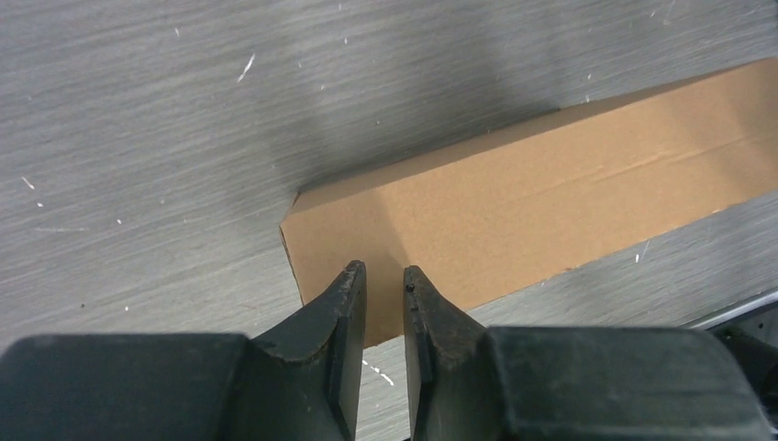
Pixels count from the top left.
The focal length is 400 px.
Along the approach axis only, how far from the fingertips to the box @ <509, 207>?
Estimated 3.0cm.
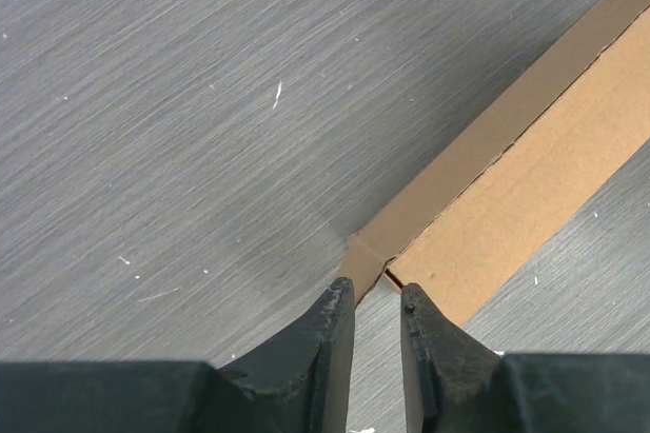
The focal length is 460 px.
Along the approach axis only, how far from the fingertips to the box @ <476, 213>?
Estimated 5.4cm.
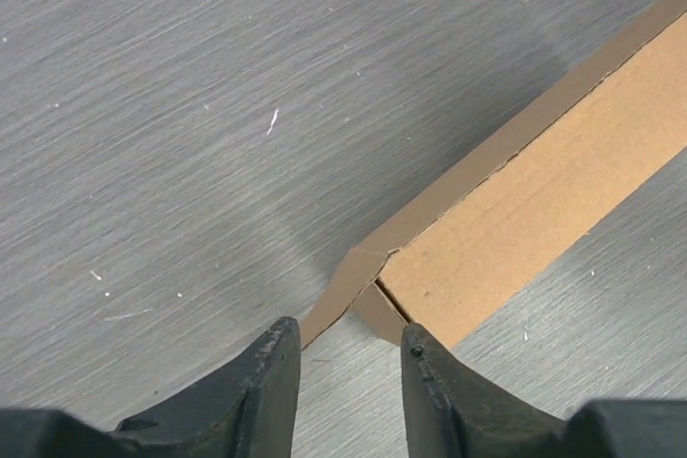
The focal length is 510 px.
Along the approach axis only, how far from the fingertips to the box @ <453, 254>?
Estimated 6.6cm.
